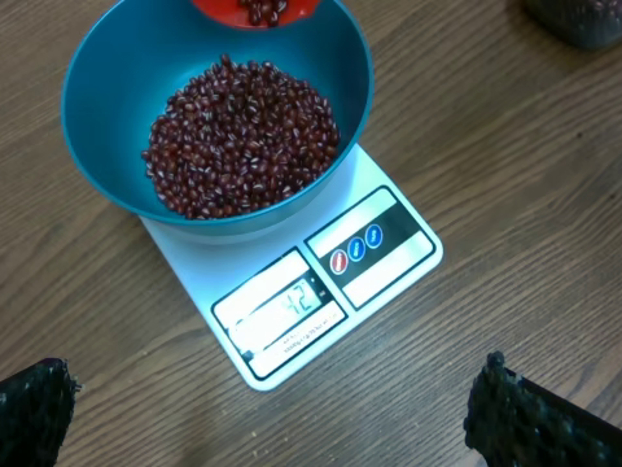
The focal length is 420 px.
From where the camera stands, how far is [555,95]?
33.5 cm

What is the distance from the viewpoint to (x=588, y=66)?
1.127 ft

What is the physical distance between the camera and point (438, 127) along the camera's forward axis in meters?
0.33

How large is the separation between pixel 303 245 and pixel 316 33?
13.2 cm

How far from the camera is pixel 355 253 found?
274 mm

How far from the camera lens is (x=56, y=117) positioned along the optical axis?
335 mm

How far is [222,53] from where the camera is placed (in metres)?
0.29

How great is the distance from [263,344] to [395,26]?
282 millimetres

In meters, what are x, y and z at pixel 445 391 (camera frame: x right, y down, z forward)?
(0.081, 0.096, 0.263)

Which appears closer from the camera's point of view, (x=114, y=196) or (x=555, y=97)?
(x=114, y=196)

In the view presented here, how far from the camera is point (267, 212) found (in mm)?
193

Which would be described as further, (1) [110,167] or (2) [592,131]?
(2) [592,131]

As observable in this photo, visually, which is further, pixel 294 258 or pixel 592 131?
pixel 592 131

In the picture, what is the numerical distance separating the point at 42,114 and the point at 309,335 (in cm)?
28.8

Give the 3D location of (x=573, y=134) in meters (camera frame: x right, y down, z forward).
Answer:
(0.192, -0.073, 0.323)

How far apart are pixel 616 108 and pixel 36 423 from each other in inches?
15.72

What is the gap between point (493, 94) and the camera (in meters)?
0.34
